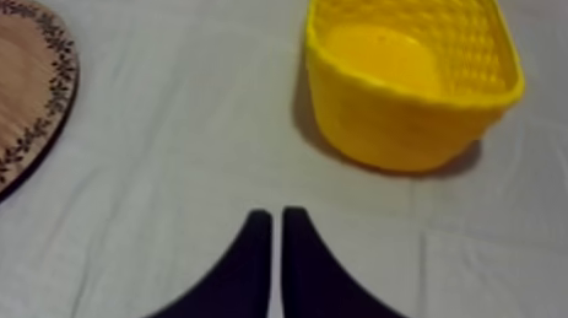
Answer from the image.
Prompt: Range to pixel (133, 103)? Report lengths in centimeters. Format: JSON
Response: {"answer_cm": 39}

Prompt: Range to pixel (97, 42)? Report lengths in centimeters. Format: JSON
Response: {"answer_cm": 43}

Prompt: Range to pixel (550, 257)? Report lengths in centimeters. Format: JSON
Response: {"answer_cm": 37}

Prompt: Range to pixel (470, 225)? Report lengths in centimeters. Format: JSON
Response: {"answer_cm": 37}

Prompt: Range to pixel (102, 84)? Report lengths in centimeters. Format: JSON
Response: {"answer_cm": 40}

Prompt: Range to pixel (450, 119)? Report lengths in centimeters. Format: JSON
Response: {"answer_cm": 32}

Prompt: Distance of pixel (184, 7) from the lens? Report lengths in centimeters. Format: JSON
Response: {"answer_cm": 48}

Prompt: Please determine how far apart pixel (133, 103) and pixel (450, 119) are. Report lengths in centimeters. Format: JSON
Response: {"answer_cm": 26}

